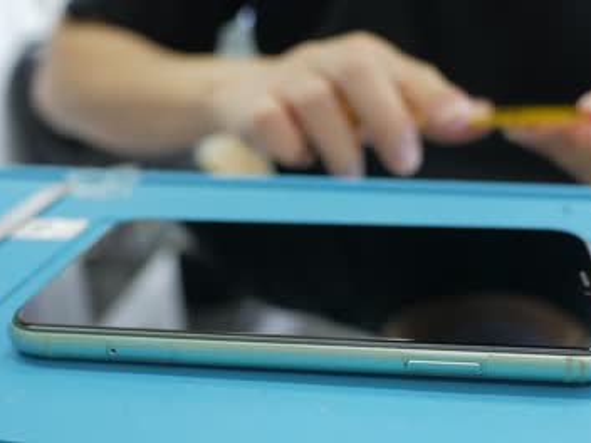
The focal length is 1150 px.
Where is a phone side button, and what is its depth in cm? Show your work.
Pixel: (444, 368)
Endpoints: (405, 366), (481, 370)
Span in pixels = sqrt((481 - 405)**2 + (370 - 366)**2) = 76 px
Physical span ~ 1.6 cm
Depth = focal length * physical span / span in pixels = 1150 * 1.6 / 76 = 24.2 cm
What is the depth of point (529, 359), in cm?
24.2
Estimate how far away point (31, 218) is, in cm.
31.0
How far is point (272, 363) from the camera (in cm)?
24.8
